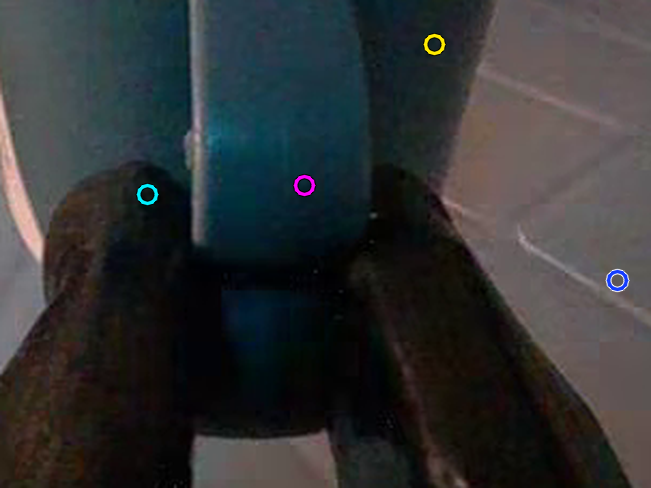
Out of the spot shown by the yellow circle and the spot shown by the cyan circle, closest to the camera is the spot shown by the cyan circle.
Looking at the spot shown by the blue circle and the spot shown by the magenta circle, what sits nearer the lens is the spot shown by the magenta circle.
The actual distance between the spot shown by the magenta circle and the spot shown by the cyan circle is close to 1.9 cm.
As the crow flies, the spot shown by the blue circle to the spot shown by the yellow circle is 18.0 cm.
